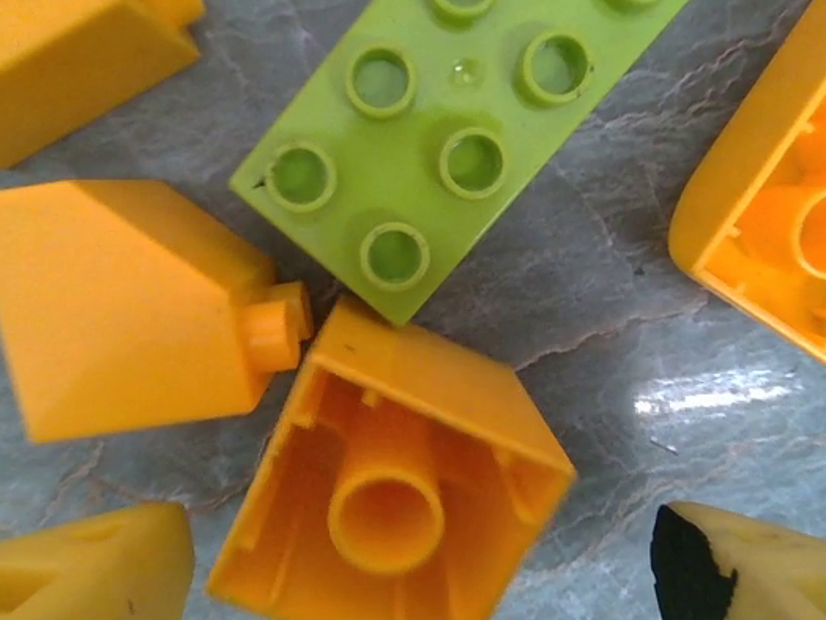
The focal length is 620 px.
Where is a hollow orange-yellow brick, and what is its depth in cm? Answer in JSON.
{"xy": [144, 317], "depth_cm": 7.4}
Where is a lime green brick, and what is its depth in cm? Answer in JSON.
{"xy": [500, 33], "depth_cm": 8.1}
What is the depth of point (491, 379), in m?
0.093
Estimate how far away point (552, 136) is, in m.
0.083
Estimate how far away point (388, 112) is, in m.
0.080
